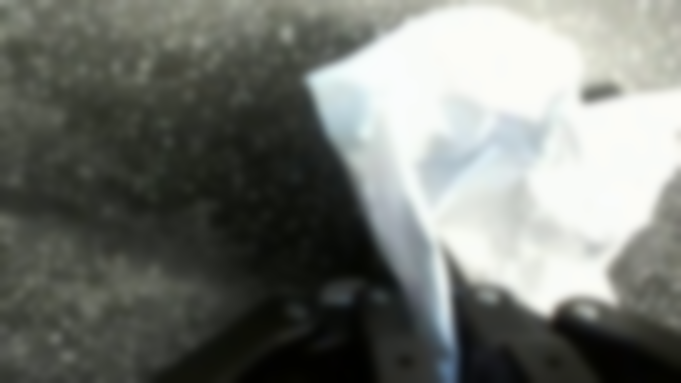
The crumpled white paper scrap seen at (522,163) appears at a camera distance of 15.6 cm.
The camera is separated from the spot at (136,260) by 16.0 cm.
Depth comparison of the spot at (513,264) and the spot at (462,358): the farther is the spot at (513,264).
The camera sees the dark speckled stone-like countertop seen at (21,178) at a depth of 14.7 cm.
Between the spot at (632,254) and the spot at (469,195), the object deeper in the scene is the spot at (632,254).
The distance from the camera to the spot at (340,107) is 14.0 cm.
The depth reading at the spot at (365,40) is 15.6 cm.
